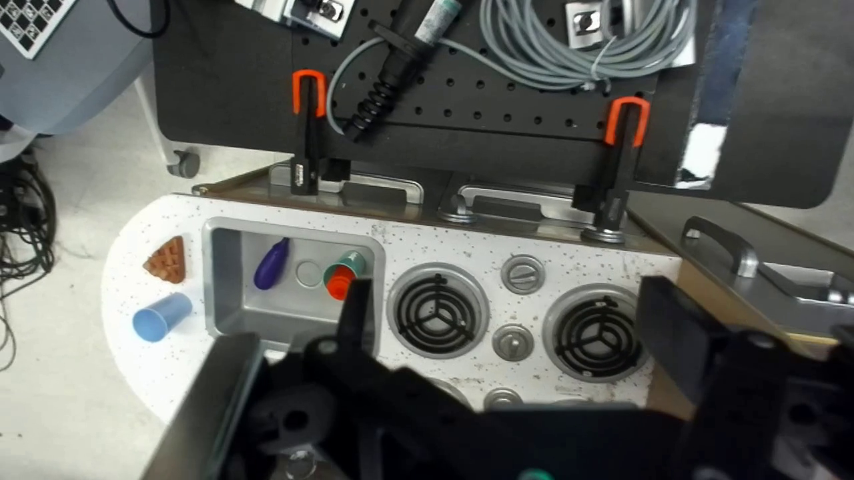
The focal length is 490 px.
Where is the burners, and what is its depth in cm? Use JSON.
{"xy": [438, 313], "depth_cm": 62.0}
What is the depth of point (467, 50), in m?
0.41
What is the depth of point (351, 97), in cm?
43.5
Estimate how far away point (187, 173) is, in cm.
120.4
